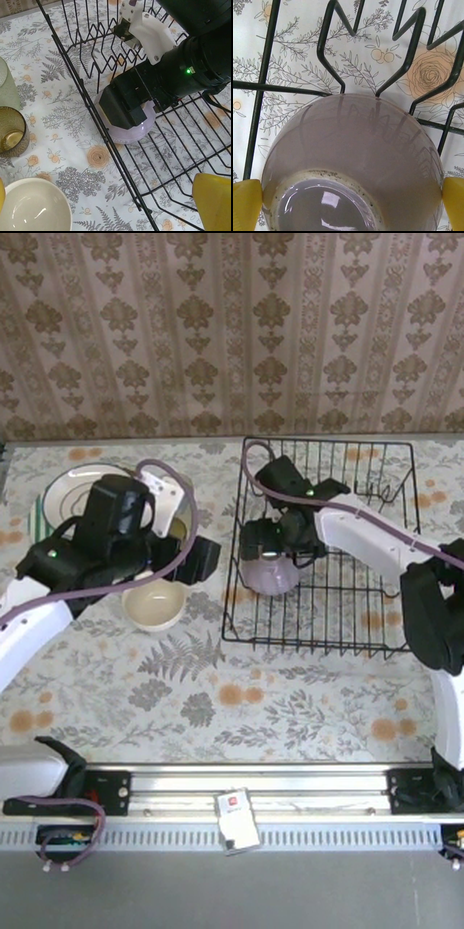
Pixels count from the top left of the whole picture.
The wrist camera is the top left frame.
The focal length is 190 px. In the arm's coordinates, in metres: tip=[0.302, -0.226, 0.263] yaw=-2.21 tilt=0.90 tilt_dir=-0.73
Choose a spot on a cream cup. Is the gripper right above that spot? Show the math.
Cream cup: at (36, 206)
Spot straight below the gripper: (80, 199)
Offset right in the picture ≈ -0.071 m
Offset up in the picture ≈ -0.010 m
Picture right, in the arm's axes = (cos(yaw), sin(yaw)) = (cos(-2.21), sin(-2.21)) = (-0.597, -0.803)
Picture up, in the arm's axes = (-sin(yaw), cos(yaw)) = (0.803, -0.597)
Move = offset right × picture right + offset up × picture up = -0.071 × (-0.597, -0.803) + (-0.010) × (0.803, -0.597) = (0.034, 0.063) m
New position = tip + move = (0.302, -0.226) + (0.034, 0.063) = (0.336, -0.163) m
Distance to move = √(0.034² + 0.063²) = 0.072 m
Lined up (within 0.02 m)? 0.072 ≥ 0.02, so no
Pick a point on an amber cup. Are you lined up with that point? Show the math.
Amber cup: at (0, 132)
Spot straight below the gripper: (80, 199)
Offset right in the picture ≈ -0.142 m
Offset up in the picture ≈ 0.107 m
Picture right, in the arm's axes = (cos(yaw), sin(yaw)) = (cos(-2.21), sin(-2.21)) = (-0.597, -0.803)
Picture up, in the arm's axes = (-sin(yaw), cos(yaw)) = (0.803, -0.597)
Move = offset right × picture right + offset up × picture up = -0.142 × (-0.597, -0.803) + 0.107 × (0.803, -0.597) = (0.171, 0.050) m
New position = tip + move = (0.302, -0.226) + (0.171, 0.050) = (0.473, -0.176) m
Distance to move = √(0.171² + 0.050²) = 0.178 m
Lined up (within 0.02 m)? 0.178 ≥ 0.02, so no
